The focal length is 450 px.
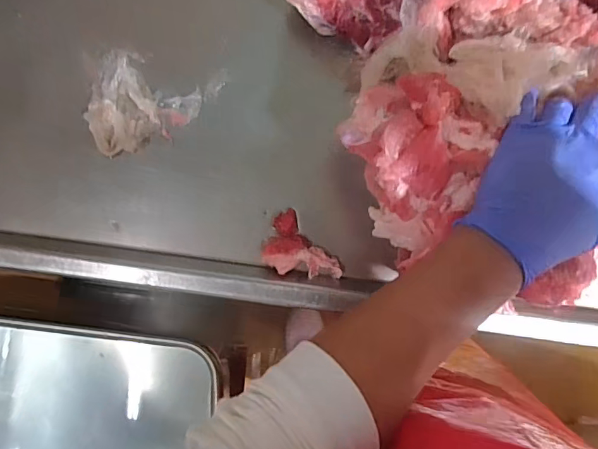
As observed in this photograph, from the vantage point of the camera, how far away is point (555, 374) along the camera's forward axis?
58.06 inches

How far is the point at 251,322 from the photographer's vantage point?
994mm

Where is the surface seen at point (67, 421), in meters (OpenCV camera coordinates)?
(-0.581, 0.494, 1.140)

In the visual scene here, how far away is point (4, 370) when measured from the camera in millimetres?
1153

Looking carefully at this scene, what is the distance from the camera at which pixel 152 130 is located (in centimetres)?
53.9

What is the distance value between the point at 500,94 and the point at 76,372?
3.710ft

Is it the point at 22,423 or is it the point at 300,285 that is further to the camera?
the point at 22,423

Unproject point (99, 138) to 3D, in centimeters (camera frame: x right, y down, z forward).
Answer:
(-23.0, -9.9, 52.5)

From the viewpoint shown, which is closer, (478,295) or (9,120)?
(478,295)

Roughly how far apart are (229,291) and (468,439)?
1.025 feet

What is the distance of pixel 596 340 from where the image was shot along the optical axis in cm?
40.7

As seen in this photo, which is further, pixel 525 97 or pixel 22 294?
pixel 22 294

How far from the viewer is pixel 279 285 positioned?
52.1cm

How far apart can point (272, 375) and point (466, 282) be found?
5.85 inches

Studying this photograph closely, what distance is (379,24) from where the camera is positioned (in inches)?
19.89

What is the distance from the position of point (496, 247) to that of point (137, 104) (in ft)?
1.360

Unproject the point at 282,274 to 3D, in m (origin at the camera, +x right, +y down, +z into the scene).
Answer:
(-0.019, 0.058, 0.524)

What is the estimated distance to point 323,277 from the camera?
1.752 feet

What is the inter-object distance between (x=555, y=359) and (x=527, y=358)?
9.4cm

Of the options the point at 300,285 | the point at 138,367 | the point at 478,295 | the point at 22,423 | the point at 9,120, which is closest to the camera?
the point at 478,295

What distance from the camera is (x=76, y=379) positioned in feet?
3.695

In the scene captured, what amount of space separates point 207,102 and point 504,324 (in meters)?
0.406

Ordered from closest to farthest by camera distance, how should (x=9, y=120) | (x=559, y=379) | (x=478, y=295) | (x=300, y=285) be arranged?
(x=478, y=295), (x=300, y=285), (x=9, y=120), (x=559, y=379)
